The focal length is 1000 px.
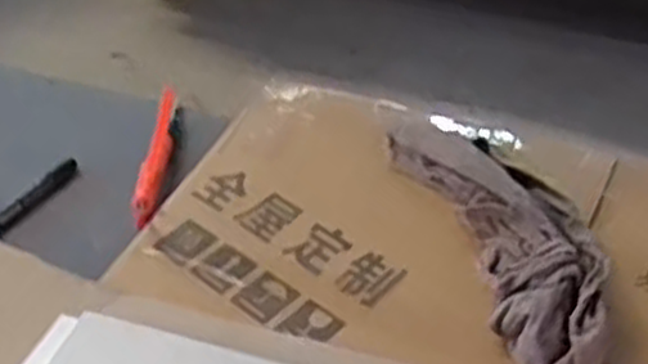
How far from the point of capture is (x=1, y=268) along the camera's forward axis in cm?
80.1

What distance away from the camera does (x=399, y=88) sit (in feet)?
8.500

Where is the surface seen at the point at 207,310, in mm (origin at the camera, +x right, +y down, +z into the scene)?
(-90, 100, 770)

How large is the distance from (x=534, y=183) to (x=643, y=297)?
133 mm

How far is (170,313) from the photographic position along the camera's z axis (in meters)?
0.766

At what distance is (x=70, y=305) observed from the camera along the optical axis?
0.775 meters

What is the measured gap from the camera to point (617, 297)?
0.743 metres

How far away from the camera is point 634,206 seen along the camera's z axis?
83.8 centimetres

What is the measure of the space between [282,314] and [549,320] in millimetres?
206

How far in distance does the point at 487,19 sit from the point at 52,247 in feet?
4.917

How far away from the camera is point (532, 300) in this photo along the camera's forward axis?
695 mm

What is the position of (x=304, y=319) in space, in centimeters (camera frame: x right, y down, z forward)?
(-1.5, 10.6, 76.6)

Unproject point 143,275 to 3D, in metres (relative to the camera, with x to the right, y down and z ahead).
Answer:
(-0.146, 0.076, 0.802)

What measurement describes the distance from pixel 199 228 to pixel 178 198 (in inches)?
1.84

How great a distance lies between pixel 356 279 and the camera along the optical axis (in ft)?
2.606

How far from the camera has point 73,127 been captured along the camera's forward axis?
40.42 inches

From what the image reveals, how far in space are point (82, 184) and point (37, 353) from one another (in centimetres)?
24.4
